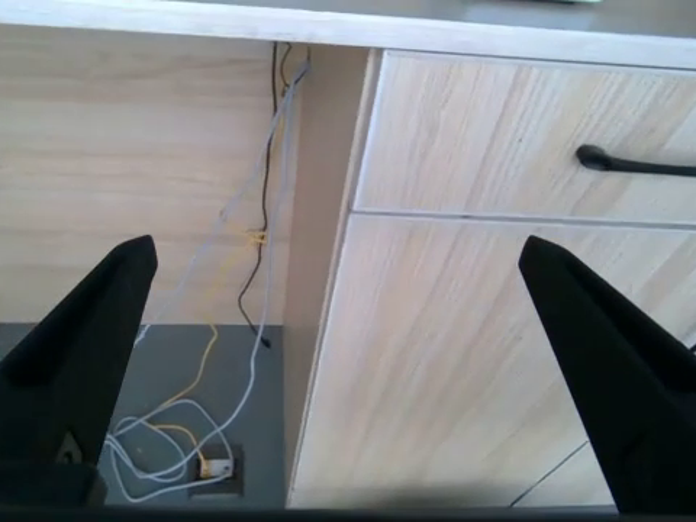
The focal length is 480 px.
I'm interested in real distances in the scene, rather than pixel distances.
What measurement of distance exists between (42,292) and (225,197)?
551 millimetres

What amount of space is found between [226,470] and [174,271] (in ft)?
1.451

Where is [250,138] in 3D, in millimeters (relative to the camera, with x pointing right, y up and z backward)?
(-172, 214, -851)

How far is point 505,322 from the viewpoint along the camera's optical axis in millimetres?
492

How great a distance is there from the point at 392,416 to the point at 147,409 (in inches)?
26.81

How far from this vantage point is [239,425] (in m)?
1.059

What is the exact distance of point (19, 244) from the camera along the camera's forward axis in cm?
99.5

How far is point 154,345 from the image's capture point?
115.2cm

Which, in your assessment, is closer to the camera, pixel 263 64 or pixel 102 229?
pixel 263 64

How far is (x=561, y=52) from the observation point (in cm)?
31.4

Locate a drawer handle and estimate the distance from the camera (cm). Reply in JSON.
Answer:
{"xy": [659, 164], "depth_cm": 36.5}

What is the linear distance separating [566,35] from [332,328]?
0.995 ft

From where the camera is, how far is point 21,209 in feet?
3.056

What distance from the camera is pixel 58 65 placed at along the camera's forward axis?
74.1 cm

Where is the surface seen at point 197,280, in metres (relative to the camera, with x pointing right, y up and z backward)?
(-0.344, -0.047, -1.097)

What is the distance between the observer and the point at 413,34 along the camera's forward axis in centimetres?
29.0

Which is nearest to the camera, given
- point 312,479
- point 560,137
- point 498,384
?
point 560,137

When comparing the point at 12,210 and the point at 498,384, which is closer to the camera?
the point at 498,384
